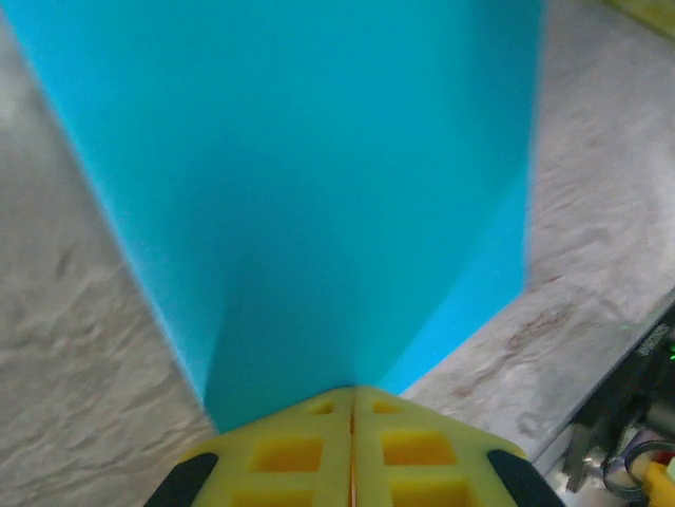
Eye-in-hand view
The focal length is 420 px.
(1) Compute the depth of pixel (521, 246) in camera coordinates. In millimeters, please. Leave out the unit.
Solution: 122
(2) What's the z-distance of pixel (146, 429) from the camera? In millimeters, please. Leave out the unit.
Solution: 63
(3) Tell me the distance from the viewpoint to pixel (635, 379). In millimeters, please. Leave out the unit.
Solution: 262
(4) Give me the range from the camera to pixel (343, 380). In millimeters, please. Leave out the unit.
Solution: 90
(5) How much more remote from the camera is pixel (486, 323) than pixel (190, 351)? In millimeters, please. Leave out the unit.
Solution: 60
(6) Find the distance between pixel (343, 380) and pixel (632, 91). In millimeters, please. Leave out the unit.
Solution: 133
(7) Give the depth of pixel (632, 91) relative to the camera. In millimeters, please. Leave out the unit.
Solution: 135
